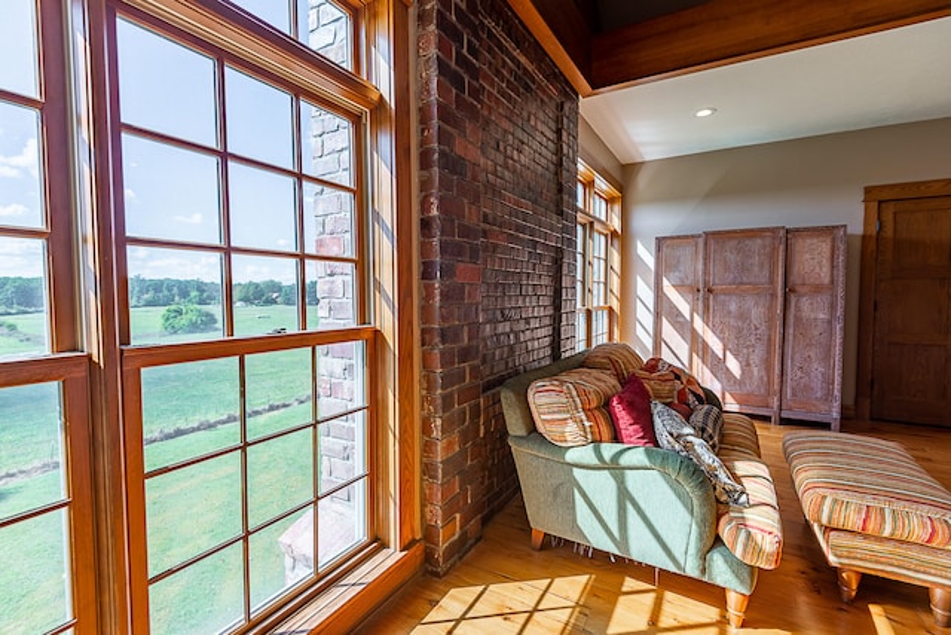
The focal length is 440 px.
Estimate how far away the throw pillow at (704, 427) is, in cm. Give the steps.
Endpoints: (711, 404), (712, 450)
True span ~ 25.4 cm
Span in the image = sqrt((712 - 711)**2 + (450 - 404)**2) = 46 px
Distance from the camera = focal length * true span / span in the image = 440 * 25.4 / 46 = 243.0 cm
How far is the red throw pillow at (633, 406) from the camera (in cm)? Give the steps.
Endpoints: (631, 375), (642, 447)
True span ~ 32.1 cm
Span in the image = sqrt((642 - 631)**2 + (447 - 375)**2) = 73 px
Distance from the camera = focal length * true span / span in the image = 440 * 32.1 / 73 = 193.5 cm
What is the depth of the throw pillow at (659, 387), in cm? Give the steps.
Endpoints: (634, 373), (676, 400)
True span ~ 30.2 cm
Span in the image = sqrt((676 - 634)**2 + (400 - 373)**2) = 50 px
Distance from the camera = focal length * true span / span in the image = 440 * 30.2 / 50 = 265.8 cm
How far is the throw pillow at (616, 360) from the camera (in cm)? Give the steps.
Endpoints: (590, 349), (640, 369)
True span ~ 34.0 cm
Span in the image = sqrt((640 - 590)**2 + (369 - 349)**2) = 54 px
Distance from the camera = focal length * true span / span in the image = 440 * 34.0 / 54 = 277.0 cm
